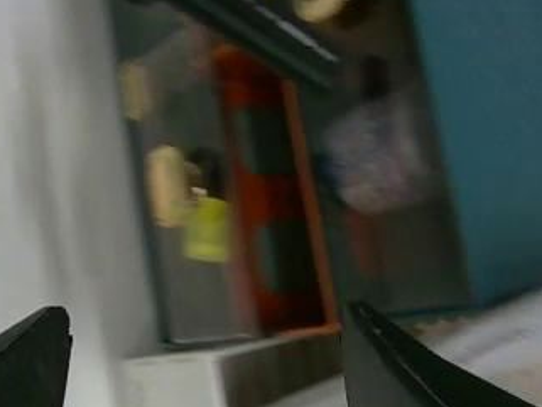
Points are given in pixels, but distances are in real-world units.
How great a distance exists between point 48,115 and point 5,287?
115mm

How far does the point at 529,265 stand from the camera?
0.32 m

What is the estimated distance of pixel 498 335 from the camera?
0.27 meters

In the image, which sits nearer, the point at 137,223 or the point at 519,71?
the point at 519,71

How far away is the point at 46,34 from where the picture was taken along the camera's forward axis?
0.43m

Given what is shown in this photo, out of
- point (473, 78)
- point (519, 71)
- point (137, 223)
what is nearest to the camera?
point (473, 78)

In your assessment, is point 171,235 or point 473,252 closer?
point 473,252

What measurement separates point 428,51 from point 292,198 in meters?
0.15

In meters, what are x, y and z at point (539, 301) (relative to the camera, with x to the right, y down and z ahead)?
(0.101, 0.037, 0.256)

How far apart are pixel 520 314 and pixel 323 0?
165 mm

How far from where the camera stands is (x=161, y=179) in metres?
0.33

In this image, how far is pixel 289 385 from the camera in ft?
1.58

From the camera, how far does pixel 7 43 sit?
1.354 feet

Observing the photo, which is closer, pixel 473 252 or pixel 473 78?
pixel 473 252

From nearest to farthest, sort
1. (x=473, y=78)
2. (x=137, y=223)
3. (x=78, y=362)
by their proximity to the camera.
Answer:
(x=473, y=78)
(x=78, y=362)
(x=137, y=223)

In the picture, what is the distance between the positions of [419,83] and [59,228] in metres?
0.23

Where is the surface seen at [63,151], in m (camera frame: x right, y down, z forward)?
(-0.134, -0.034, 0.422)

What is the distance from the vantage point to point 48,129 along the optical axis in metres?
0.42

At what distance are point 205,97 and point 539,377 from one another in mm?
309

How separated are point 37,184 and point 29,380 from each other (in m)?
0.31

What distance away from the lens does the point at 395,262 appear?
308 millimetres

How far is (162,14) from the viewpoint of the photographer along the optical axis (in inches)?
16.55

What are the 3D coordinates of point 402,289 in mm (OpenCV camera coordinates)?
(59, 39, 305)
